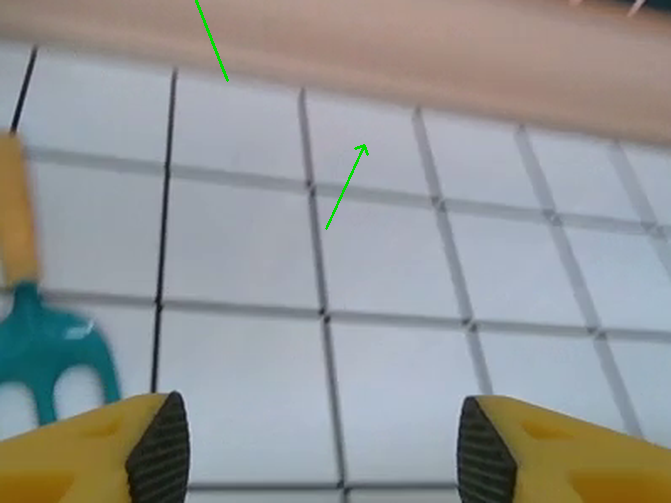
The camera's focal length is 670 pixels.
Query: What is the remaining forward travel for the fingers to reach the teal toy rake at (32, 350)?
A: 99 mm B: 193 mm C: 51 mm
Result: B
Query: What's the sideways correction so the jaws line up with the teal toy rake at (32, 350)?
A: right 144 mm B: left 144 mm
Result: B
